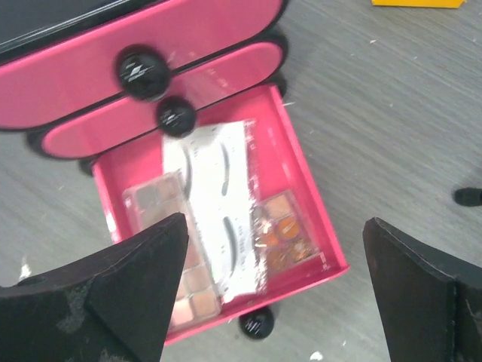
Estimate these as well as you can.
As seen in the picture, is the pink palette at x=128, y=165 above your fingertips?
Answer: yes
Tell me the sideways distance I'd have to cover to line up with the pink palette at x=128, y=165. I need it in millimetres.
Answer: left: 138
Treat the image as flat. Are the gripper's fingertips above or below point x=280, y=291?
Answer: above
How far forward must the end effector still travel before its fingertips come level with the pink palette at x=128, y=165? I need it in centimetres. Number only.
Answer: 12.6
